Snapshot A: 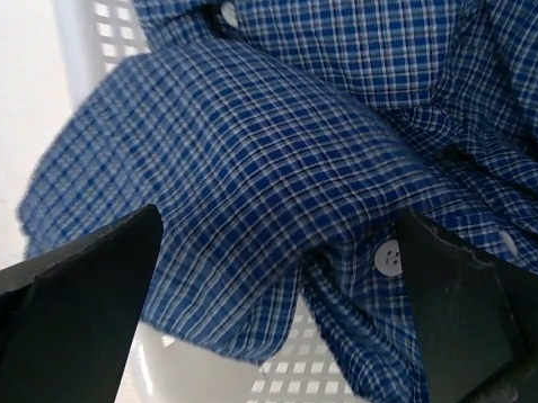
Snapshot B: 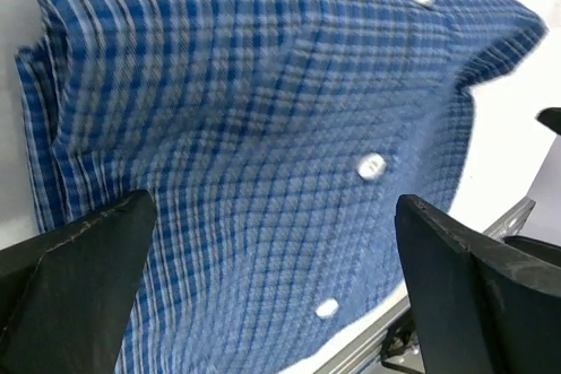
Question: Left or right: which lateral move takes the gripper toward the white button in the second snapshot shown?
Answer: right

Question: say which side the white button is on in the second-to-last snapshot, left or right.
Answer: right

